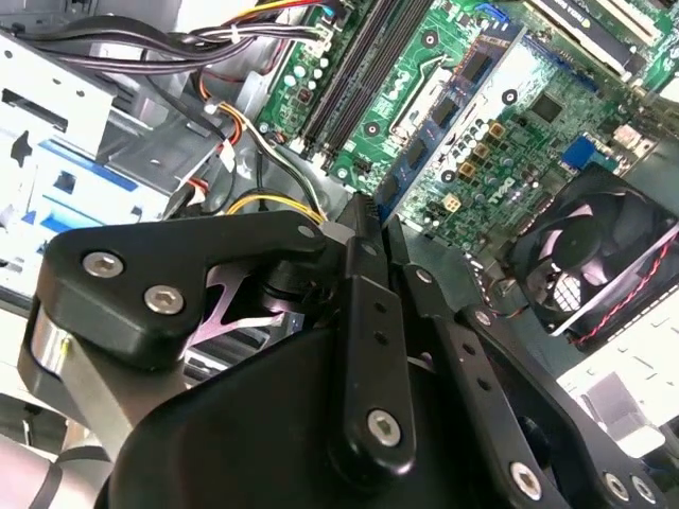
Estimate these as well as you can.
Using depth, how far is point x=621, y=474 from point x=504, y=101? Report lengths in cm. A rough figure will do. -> 29
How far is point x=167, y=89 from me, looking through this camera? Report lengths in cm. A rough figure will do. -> 27
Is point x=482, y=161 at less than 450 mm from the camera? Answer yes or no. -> yes
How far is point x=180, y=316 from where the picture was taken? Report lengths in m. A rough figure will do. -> 0.07
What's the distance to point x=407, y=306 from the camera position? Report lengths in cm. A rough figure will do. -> 11
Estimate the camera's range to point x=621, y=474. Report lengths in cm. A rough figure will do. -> 8
